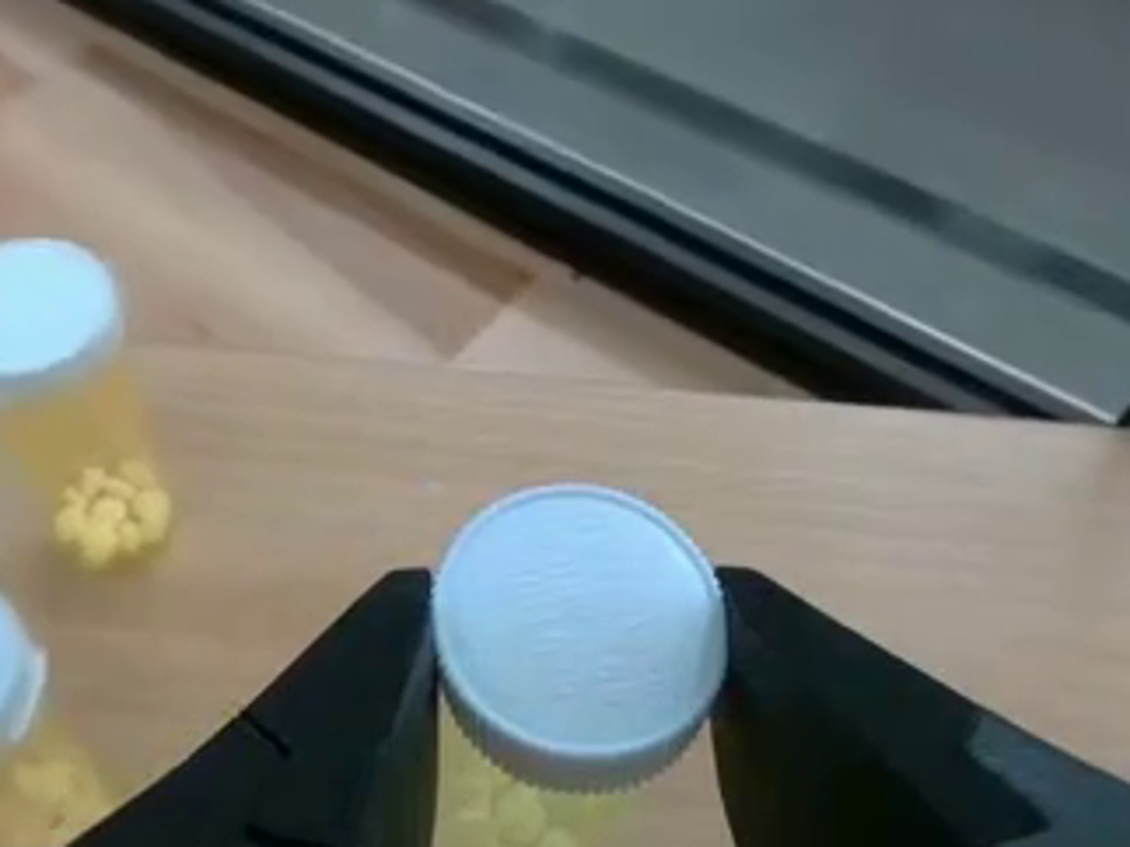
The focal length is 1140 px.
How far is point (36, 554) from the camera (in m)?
0.207
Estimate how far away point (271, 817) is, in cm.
6.2
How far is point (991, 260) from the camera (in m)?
1.572
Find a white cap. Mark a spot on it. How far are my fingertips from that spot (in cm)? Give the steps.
Where the fingertips would meet: at (596, 630), depth ≈ 10.9 cm
White cap: at (578, 628), depth ≈ 9.6 cm
Ahead = object depth - fingertip depth = 9.6 - 10.9 = -1.3 cm
Right of the fingertips ≈ -0.3 cm
Down from the fingertips ≈ -0.2 cm
Total distance = √(ahead² + right² + down²) = √((-1.3)² + (-0.3)² + (-0.2)²) = 1.3 cm
